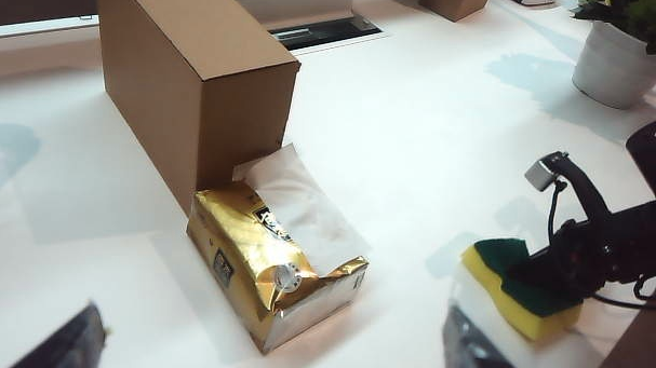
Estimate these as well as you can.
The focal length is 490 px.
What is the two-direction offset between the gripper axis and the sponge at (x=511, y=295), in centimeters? right 19.1cm / down 29.0cm
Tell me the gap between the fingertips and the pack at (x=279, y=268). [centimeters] ~29.7cm
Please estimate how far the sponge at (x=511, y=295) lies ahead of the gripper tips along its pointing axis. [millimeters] ~273mm
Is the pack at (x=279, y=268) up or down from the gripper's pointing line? down
